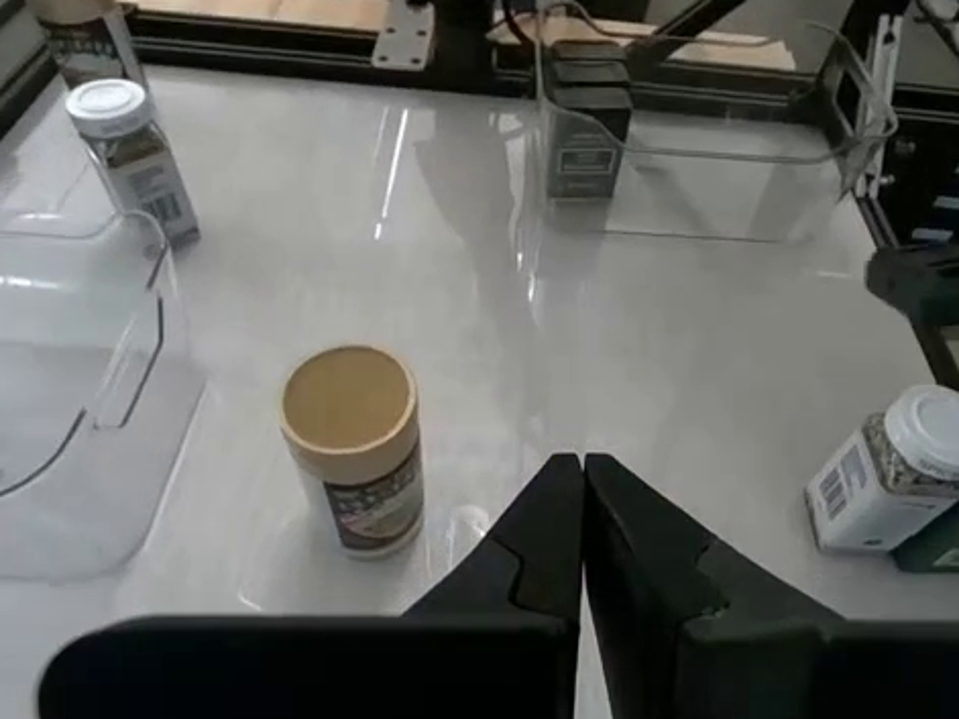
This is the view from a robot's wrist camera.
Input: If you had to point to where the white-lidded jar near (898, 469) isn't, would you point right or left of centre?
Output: Left.
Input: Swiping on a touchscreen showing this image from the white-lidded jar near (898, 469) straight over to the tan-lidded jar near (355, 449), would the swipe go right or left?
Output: Left.
